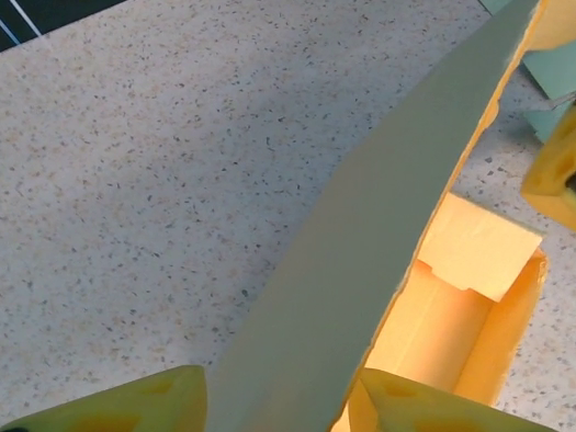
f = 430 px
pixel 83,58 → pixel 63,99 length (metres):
0.039
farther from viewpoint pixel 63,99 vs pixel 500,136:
pixel 63,99
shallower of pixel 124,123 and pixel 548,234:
pixel 548,234
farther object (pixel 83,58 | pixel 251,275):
pixel 83,58
